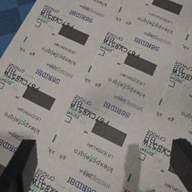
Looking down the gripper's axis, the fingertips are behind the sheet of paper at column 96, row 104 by 3 in.
